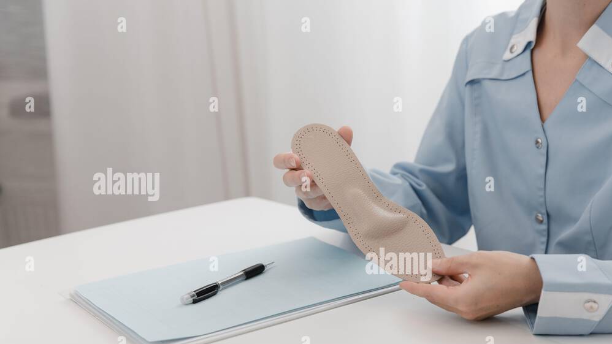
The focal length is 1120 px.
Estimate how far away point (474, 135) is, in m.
1.465
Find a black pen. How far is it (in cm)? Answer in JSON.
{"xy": [223, 284], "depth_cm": 122.7}
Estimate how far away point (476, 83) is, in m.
1.451
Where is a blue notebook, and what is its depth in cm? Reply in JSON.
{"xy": [235, 305], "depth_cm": 118.3}
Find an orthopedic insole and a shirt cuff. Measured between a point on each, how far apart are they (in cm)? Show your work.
Orthopedic insole: pixel (367, 207), depth ≈ 127.5 cm
Shirt cuff: pixel (570, 295), depth ≈ 110.3 cm
Offset across the image ≈ 22.7 cm
Depth offset = 127.5 - 110.3 = 17.2 cm
Straight-line distance = √(offset across the image² + depth offset²) = √(22.7² + 17.2²) = 28.5 cm
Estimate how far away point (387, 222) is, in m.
1.254
